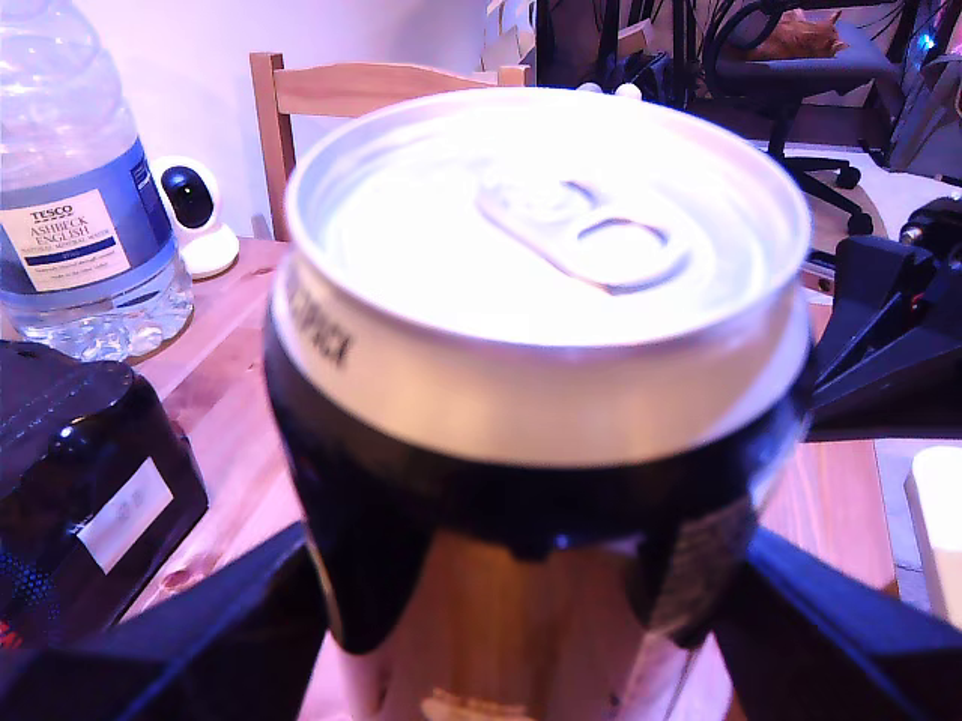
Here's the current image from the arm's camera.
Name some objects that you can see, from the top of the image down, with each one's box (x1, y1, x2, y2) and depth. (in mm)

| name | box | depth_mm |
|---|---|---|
| large plastic water bottle | [0, 0, 192, 360] | 544 |
| black office chair | [702, 0, 899, 234] | 2035 |
| orange cat | [741, 9, 848, 60] | 1925 |
| wooden chair | [250, 53, 534, 240] | 773 |
| white security camera | [150, 156, 239, 279] | 675 |

